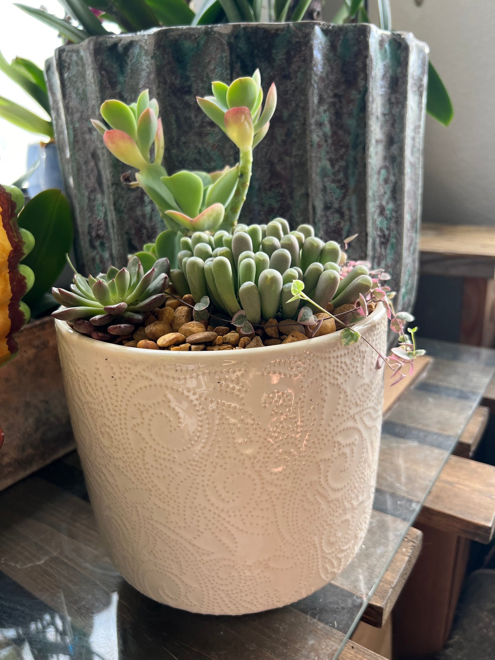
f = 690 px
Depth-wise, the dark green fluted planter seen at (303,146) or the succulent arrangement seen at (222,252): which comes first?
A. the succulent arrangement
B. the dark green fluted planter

A

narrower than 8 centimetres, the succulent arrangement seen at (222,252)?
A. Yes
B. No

B

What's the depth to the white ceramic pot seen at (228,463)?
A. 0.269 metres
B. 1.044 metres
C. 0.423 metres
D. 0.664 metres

A

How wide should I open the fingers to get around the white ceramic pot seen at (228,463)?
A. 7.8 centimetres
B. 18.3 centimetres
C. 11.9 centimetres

C

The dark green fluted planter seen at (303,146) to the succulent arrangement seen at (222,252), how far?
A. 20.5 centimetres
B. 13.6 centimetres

B

